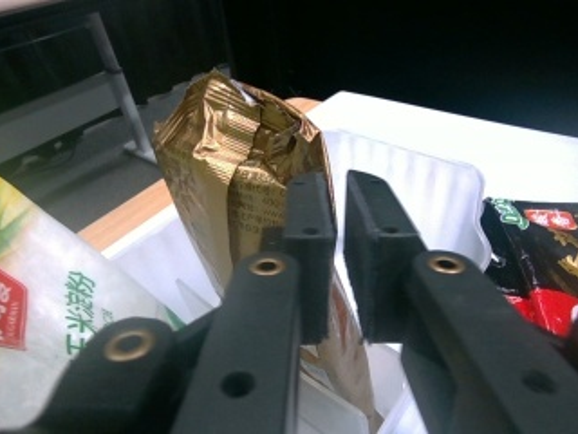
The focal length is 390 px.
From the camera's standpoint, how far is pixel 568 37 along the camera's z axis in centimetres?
78.9

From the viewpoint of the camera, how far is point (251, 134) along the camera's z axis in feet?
0.408

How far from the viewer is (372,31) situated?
1.120 m

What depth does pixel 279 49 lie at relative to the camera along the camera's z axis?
4.473ft

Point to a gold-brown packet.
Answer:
[232, 163]

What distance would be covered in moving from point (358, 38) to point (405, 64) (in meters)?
0.172

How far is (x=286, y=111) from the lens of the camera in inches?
4.82

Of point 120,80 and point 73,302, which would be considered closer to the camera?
point 73,302

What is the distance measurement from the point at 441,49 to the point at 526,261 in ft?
3.045

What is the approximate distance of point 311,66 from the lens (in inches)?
52.94

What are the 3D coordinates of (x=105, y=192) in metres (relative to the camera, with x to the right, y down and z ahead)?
(-0.731, -0.097, 1.598)

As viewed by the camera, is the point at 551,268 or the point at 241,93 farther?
the point at 551,268

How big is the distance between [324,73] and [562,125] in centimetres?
73.9

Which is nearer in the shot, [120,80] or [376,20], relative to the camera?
[376,20]

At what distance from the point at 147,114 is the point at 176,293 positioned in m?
2.049

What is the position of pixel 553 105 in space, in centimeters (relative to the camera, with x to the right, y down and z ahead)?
(60.5, -25.4, 86.3)

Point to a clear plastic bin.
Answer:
(439, 194)

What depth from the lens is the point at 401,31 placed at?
3.464 ft

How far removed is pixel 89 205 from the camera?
154.3 centimetres
